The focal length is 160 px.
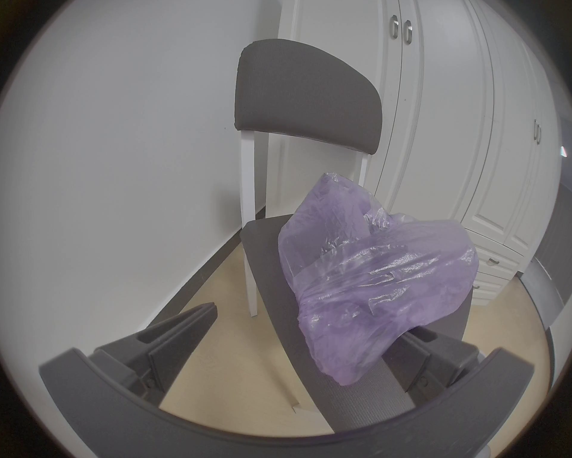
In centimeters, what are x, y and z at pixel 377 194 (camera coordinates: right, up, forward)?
(31.5, 11.7, 47.8)

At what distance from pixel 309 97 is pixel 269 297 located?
0.33 meters

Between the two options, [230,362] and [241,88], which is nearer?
[241,88]

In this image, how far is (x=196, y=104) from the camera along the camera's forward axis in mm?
384

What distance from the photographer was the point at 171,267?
0.46 metres

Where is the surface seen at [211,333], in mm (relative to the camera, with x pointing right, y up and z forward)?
(-271, -380, 463)

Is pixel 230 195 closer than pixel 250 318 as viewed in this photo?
No

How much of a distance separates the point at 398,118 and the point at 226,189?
0.73 metres

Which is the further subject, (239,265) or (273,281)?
(239,265)

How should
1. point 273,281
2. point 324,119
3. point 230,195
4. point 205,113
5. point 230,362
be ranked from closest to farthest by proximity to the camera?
point 273,281, point 324,119, point 230,362, point 205,113, point 230,195

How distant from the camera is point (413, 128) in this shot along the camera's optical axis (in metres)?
0.34

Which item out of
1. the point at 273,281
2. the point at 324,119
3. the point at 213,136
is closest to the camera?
the point at 273,281

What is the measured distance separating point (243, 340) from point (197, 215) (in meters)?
0.49

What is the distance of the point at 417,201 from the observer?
436 mm

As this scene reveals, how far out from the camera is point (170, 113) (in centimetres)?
31.1

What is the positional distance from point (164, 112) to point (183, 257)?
0.48 m

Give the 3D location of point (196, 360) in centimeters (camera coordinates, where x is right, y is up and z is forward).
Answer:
(-29.8, -43.7, 37.0)

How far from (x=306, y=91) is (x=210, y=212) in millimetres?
567

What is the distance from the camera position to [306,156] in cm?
48.6

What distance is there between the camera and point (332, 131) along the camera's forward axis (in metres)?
0.29

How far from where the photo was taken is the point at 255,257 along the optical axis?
219 mm

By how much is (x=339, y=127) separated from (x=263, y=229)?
10.63 inches

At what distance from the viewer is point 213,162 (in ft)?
1.83
